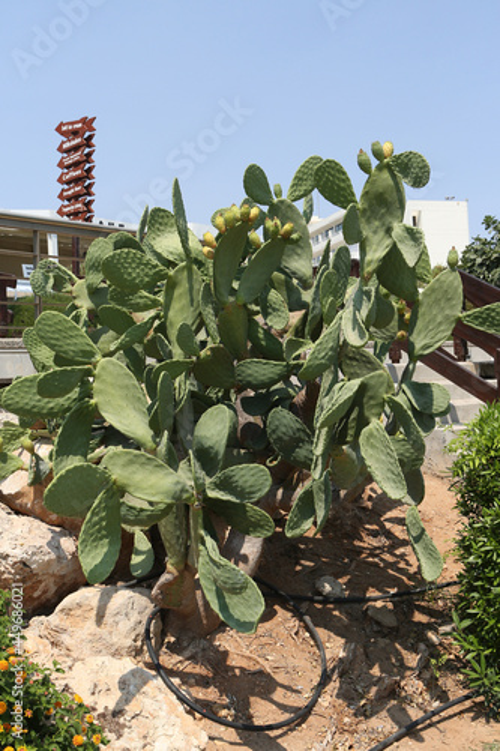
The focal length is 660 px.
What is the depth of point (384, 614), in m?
3.076
